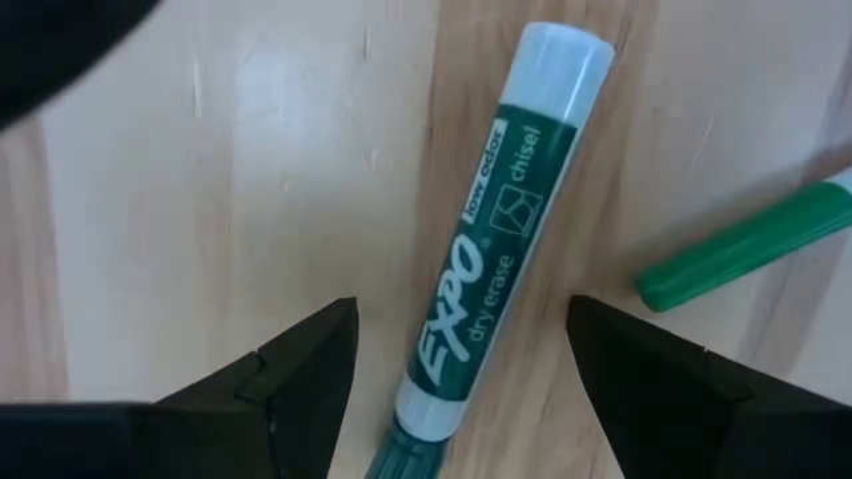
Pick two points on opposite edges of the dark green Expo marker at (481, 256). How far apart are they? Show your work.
Real span ~ 1.6 cm
Edge pixels: (451, 246), (523, 271)
Apparent span = sqrt((523 - 451)**2 + (271 - 246)**2) = 76 px
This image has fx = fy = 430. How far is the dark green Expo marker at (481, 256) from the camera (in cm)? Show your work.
Depth = focal length * real span / apparent span = 430 * 1.6 / 76 = 9.1 cm
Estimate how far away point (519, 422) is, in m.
0.117
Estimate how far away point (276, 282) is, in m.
0.107
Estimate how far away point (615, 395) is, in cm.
8.6
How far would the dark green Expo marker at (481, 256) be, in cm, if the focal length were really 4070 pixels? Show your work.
Depth = focal length * real span / apparent span = 4070 * 1.6 / 76 = 85.7 cm
